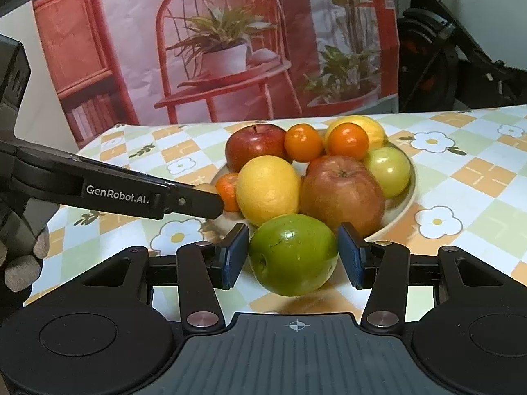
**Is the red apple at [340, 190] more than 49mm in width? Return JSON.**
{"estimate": true}

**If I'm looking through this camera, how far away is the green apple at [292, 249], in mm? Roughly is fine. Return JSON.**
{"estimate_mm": 133}

